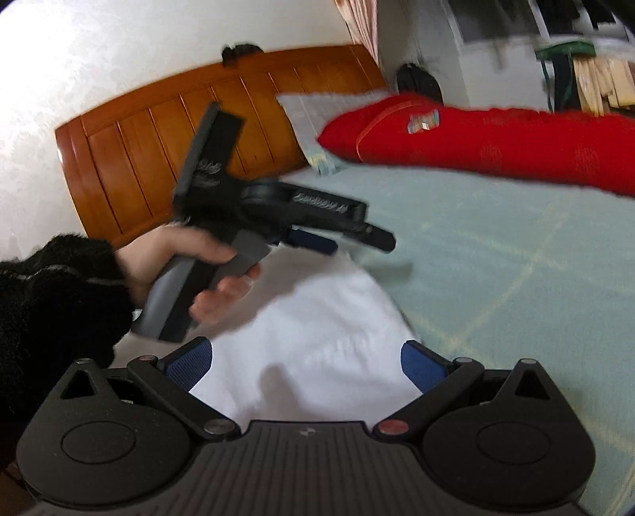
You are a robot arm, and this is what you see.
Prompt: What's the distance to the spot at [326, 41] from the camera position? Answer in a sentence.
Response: I'd say 1177 mm.

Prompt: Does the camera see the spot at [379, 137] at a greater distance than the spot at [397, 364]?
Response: Yes

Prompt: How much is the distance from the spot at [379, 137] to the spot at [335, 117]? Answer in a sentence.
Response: It comes to 373 mm.

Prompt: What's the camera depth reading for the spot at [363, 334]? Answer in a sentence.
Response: That's 200 mm.

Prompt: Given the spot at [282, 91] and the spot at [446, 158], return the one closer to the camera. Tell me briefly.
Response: Closer: the spot at [446, 158]

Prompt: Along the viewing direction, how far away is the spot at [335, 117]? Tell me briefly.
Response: Maybe 1071 mm.

